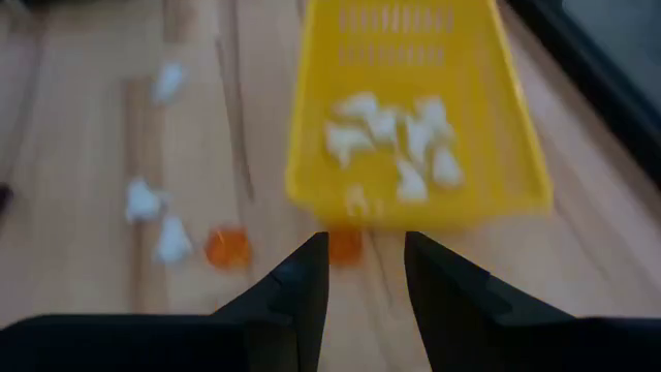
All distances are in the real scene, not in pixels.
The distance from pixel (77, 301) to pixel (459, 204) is 19.9 cm.
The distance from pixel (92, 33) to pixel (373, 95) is 24.2 cm.
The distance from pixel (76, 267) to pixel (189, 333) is 19.8 cm.
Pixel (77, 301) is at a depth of 17.5 cm.
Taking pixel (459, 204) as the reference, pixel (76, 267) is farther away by 4.3 cm.
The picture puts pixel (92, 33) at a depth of 27.7 cm.
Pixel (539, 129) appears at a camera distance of 22.8 cm.
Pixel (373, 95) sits 23.6 cm from the camera.
